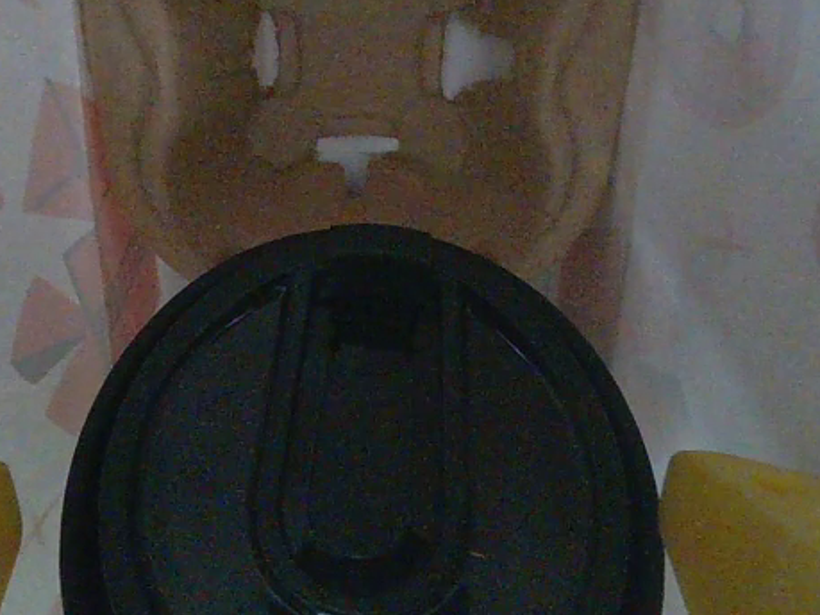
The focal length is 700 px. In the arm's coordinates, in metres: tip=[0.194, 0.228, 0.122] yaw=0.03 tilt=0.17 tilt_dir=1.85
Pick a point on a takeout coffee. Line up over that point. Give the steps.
Takeout coffee: pixel (358, 458)
Spot straight below the gripper: (340, 490)
Gap right in the image ~ 0.002 m
Gap up in the image ~ 0.004 m
Image right, in the arm's axes = (cos(yaw), sin(yaw)) = (cos(0.03), sin(0.03)) = (1.000, 0.030)
Image up, in the arm's axes = (-sin(yaw), cos(yaw)) = (-0.030, 1.000)
Move = gap right * image right + gap up * image up = 0.002 * (1.000, 0.030) + 0.004 * (-0.030, 1.000) = (0.002, 0.004) m
Goal = tip + move = (0.194, 0.228) + (0.002, 0.004) = (0.196, 0.232) m
Length of the move = sqrt(0.002**2 + 0.004**2) = 0.004 m
Already lined up (within 0.02 m)? 0.004 < 0.02, so yes
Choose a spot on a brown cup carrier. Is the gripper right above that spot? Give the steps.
Brown cup carrier: pixel (367, 29)
Spot straight below the gripper: (340, 490)
Gap right in the image ~ 0.005 m
Gap up in the image ~ 0.060 m
Image right, in the arm's axes = (cos(yaw), sin(yaw)) = (cos(0.03), sin(0.03)) = (1.000, 0.030)
Image up, in the arm's axes = (-sin(yaw), cos(yaw)) = (-0.030, 1.000)
Move = gap right * image right + gap up * image up = 0.005 * (1.000, 0.030) + 0.060 * (-0.030, 1.000) = (0.003, 0.060) m
Goal = tip + move = (0.194, 0.228) + (0.003, 0.060) = (0.197, 0.288) m
Length of the move = sqrt(0.003**2 + 0.060**2) = 0.060 m
Lined up (within 0.02 m)? 0.060 >= 0.02, so no
